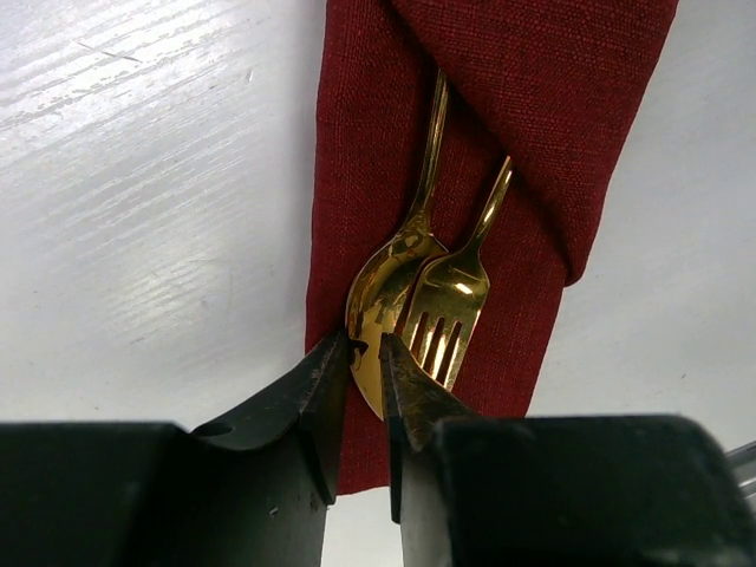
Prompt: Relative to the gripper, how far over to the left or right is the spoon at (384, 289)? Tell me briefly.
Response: Estimate: 0.7 centimeters to the right.

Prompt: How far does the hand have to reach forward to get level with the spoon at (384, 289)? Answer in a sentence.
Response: It's 0.7 centimeters.

